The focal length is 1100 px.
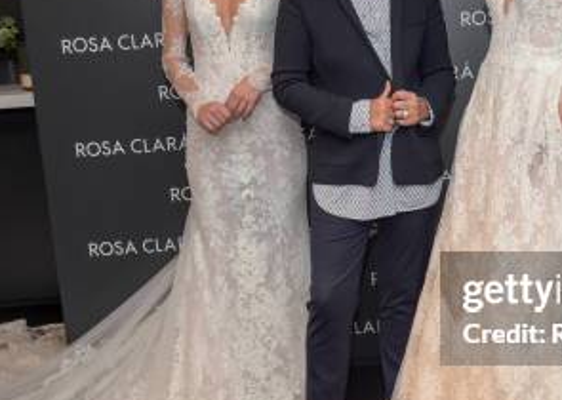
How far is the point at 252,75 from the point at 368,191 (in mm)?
552

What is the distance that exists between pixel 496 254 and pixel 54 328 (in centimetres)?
253

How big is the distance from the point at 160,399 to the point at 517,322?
4.17ft

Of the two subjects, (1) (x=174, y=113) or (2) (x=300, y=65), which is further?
(1) (x=174, y=113)

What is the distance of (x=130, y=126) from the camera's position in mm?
3983

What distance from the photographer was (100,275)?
413 cm

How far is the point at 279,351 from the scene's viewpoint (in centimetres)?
352

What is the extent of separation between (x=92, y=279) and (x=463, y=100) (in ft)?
5.00

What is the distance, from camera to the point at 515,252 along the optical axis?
2829 millimetres

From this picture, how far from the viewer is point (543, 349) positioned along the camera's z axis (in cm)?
279

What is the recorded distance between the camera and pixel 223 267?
11.4ft

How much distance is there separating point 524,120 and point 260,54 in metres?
0.90

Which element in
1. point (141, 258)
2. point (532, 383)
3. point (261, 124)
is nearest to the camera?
point (532, 383)

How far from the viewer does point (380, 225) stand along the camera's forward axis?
3.22m

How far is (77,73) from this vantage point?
156 inches

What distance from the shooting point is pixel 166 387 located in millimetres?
3557

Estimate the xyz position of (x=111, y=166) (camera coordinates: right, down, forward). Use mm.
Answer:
(-617, -122, 4032)

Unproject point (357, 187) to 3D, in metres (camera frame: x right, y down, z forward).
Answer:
(0.21, -0.03, 3.07)

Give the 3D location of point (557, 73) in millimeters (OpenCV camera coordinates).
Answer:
(717, -329, 2808)

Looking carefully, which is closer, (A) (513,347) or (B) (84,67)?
(A) (513,347)

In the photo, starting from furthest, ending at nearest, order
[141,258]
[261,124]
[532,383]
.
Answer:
[141,258]
[261,124]
[532,383]

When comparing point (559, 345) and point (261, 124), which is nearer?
point (559, 345)

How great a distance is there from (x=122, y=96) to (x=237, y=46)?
2.51ft
